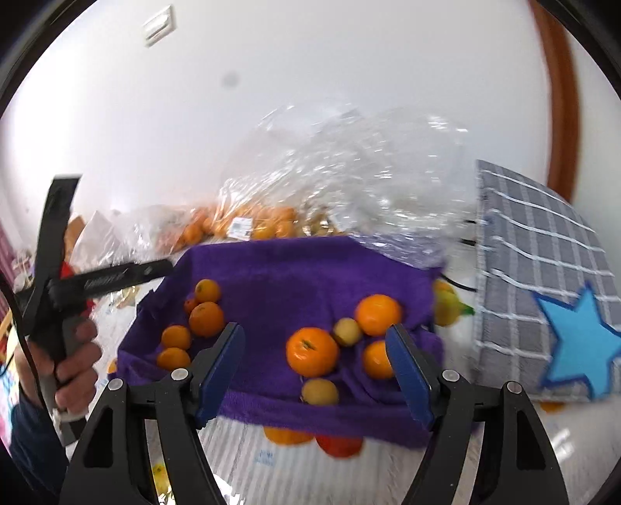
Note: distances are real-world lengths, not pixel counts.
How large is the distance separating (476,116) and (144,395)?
529 mm

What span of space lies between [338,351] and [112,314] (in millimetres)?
402

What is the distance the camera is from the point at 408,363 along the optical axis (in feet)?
0.269

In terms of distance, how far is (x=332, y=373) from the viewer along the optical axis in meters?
0.190

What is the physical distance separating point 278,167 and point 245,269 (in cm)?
18.0

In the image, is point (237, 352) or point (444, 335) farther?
point (444, 335)

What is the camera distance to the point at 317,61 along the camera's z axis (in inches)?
11.69

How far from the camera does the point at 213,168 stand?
1.480 ft

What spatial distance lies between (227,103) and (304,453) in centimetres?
52.9

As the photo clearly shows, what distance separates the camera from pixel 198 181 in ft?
1.560

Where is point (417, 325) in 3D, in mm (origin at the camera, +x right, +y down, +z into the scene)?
(89, 53, 191)

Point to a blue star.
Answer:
[581, 338]

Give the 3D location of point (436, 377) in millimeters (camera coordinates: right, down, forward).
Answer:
(43, 40, 71)

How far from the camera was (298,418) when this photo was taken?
0.473 feet

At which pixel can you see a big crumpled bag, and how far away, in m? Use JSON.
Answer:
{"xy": [349, 167], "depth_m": 0.310}

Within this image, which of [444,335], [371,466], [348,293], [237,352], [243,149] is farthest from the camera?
[243,149]

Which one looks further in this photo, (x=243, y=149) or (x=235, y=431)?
(x=243, y=149)

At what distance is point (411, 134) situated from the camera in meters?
0.192

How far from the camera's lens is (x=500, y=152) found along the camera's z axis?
12.67 inches
